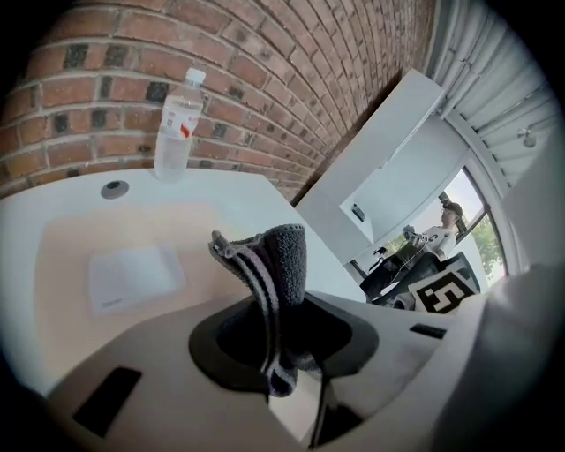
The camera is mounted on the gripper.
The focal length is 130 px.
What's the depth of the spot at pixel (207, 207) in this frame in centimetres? 26.5 centimeters.
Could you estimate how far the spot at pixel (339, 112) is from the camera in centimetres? 53.6 centimeters.
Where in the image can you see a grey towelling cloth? (274, 260)
